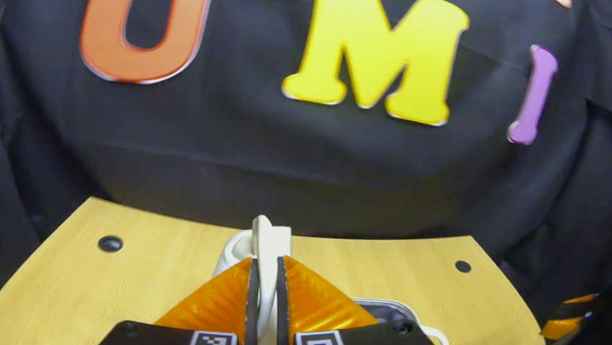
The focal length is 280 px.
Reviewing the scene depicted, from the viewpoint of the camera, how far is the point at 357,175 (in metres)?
0.567

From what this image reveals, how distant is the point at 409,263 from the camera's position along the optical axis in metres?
0.611

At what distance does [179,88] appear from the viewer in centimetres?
44.2

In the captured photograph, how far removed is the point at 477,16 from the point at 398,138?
14.59 inches

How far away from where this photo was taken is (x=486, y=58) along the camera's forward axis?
1.511ft

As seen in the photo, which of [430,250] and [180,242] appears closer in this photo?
[180,242]

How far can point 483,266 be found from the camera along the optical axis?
2.072 ft

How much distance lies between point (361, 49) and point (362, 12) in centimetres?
8.1

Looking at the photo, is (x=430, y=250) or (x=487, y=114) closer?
(x=487, y=114)

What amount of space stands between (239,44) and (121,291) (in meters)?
0.533

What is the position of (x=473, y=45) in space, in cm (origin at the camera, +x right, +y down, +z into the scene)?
(37.5, -29.1, 44.6)

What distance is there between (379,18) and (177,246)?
63.2 cm

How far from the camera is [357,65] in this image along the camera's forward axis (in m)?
0.453

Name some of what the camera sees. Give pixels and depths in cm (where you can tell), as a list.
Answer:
- suitcase (391, 308): 41.6 cm
- lid handle (262, 241)
- table (71, 311)

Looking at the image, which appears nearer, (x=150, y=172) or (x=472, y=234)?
(x=150, y=172)

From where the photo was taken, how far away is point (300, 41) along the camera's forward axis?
0.425 m

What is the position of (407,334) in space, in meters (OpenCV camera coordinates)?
(0.034, 0.059, 0.068)

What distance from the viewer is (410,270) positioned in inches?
23.20
